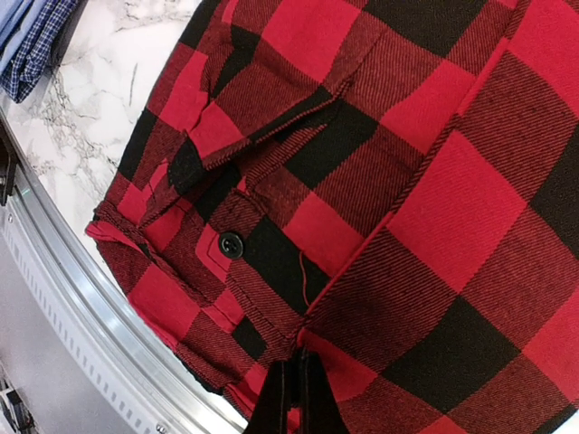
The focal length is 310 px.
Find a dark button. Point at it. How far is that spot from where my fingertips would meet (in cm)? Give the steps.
Where the fingertips would meet: at (285, 372), depth ≈ 9.4 cm
Dark button: at (230, 241), depth ≈ 12.5 cm
Ahead = object depth - fingertip depth = 12.5 - 9.4 = 3.1 cm
Right of the fingertips ≈ -2.2 cm
Down from the fingertips ≈ -4.1 cm
Total distance = √(ahead² + right² + down²) = √(3.1² + (-2.2)² + (-4.1)²) = 5.6 cm
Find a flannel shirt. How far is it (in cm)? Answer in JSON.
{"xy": [383, 146], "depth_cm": 10.7}
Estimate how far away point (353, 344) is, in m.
0.107
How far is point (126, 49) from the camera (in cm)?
16.7
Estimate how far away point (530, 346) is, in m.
0.078
